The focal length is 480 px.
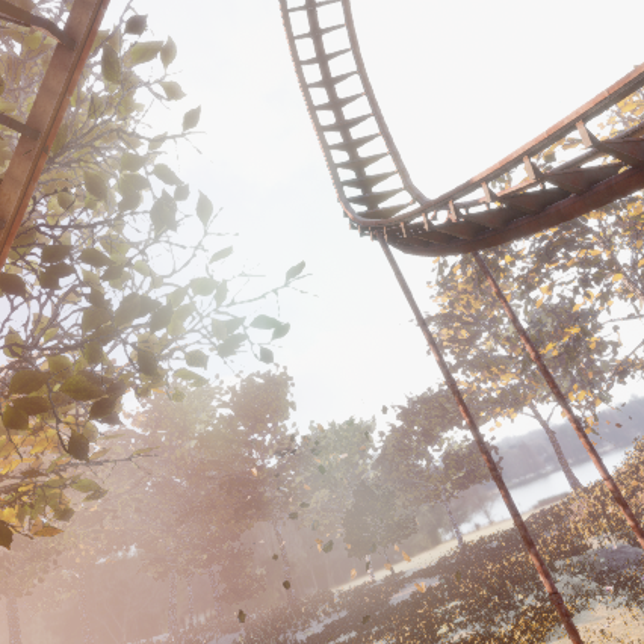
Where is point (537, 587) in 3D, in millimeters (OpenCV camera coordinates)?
(11190, 13737, 26995)

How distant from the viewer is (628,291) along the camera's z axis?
45.2m

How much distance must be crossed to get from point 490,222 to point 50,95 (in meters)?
7.41

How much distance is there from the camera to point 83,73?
31.9 feet

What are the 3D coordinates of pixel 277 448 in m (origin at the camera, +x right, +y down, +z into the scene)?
(-6.20, 16.62, 66.17)

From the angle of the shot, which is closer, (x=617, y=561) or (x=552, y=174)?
(x=552, y=174)

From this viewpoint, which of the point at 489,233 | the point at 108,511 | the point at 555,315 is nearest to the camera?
the point at 489,233

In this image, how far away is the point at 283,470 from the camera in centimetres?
5567

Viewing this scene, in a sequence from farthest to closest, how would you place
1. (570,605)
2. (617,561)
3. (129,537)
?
(129,537) > (617,561) > (570,605)

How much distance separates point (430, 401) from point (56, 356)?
5868 centimetres

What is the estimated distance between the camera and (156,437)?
72348mm

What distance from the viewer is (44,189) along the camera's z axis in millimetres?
10310

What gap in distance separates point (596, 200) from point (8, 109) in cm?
937

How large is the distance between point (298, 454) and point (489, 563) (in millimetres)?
24155

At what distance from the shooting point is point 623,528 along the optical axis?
35248 mm

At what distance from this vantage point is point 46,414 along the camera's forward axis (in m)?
8.93

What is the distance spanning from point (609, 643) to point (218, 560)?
6308 cm

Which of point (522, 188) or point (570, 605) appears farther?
point (570, 605)

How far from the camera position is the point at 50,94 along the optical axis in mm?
4344

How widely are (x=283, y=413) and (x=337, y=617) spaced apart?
2480 cm

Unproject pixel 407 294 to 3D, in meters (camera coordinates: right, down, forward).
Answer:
(1.91, -0.69, 11.08)

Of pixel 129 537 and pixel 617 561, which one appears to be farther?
pixel 129 537

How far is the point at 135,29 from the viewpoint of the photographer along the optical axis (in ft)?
16.9
